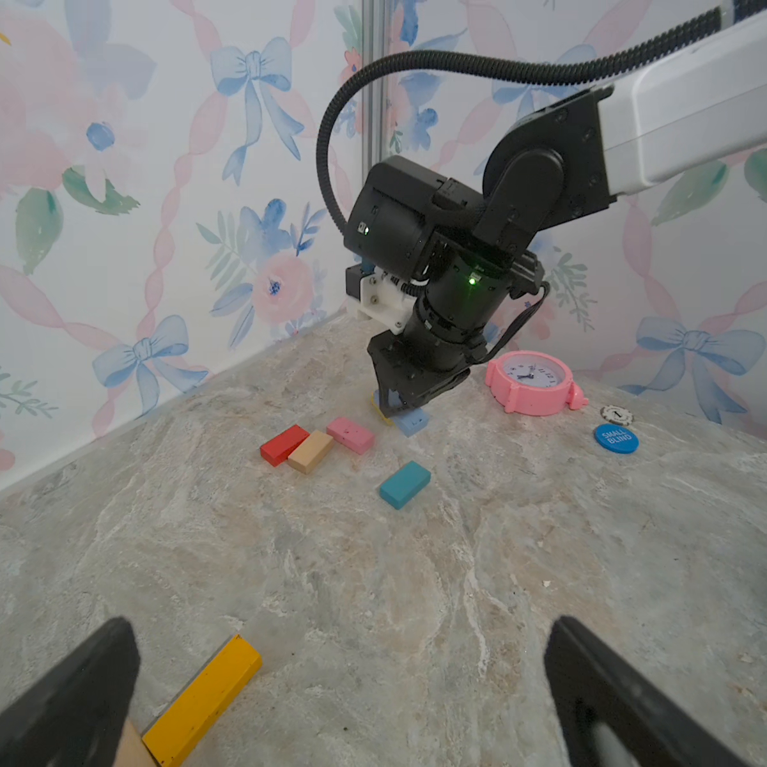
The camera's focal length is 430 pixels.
delta to the yellow block located at (171, 739) (gripper frame) (meters): left by 0.124, then down by 0.258, then forward by 0.106
the teal block located at (406, 483) distance along gripper axis (meters): 0.333
required lateral move for the teal block located at (406, 483): right
